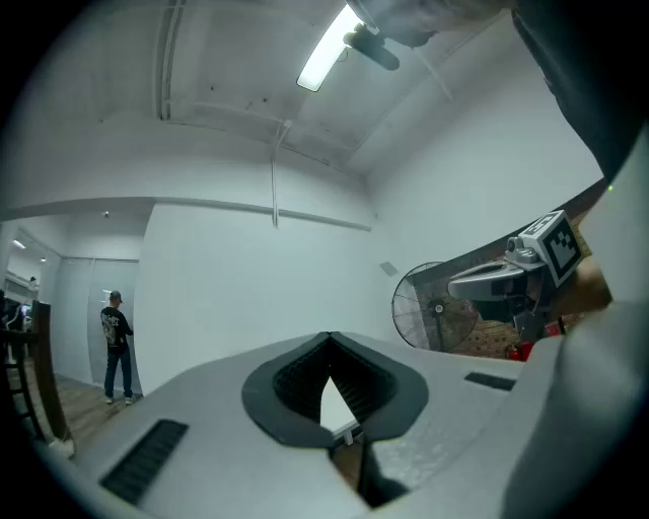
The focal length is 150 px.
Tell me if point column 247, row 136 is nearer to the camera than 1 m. No
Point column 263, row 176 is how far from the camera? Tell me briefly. Around 1.36 m.
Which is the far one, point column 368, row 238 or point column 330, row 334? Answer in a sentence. That would be point column 368, row 238.
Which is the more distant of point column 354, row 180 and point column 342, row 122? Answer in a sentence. Point column 354, row 180 is further.
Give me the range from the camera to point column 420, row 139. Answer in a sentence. It's 1.44 m away.
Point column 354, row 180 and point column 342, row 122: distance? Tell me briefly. Around 0.84 m, point to point.
